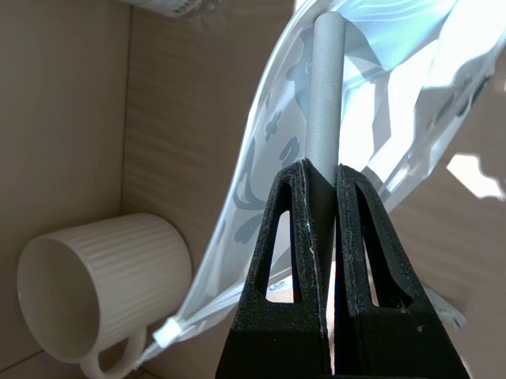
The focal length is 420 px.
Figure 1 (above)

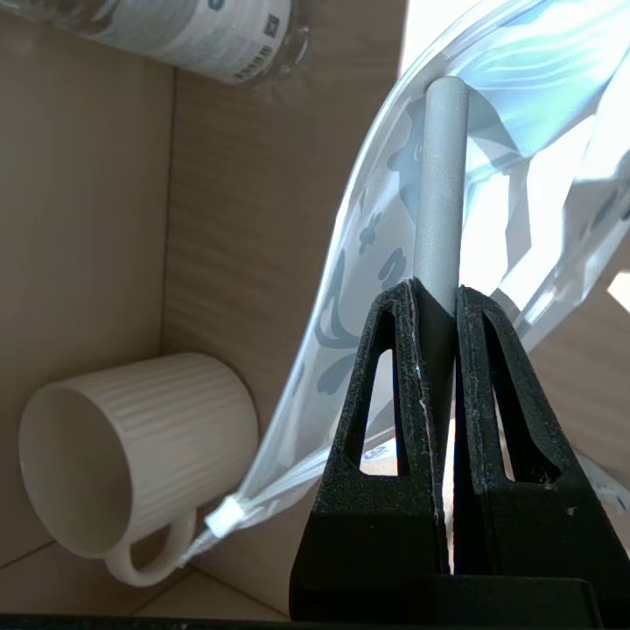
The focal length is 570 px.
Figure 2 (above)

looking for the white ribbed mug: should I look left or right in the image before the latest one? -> left
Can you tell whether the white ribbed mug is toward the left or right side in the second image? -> left
